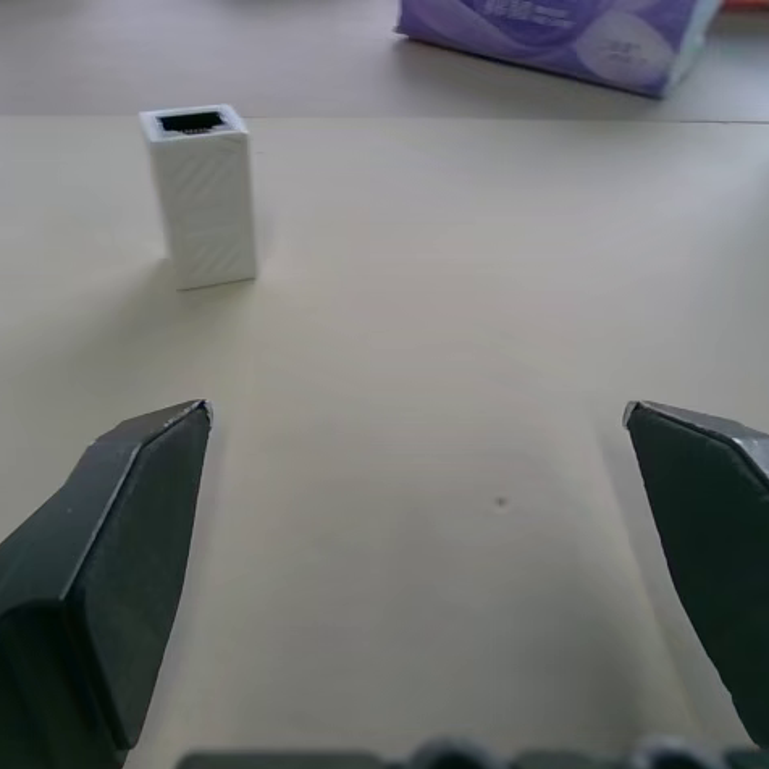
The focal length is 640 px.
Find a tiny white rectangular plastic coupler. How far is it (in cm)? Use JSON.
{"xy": [202, 196], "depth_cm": 13.9}
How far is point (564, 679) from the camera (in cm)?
8.9
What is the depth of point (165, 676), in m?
0.086
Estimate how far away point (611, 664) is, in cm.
9.1
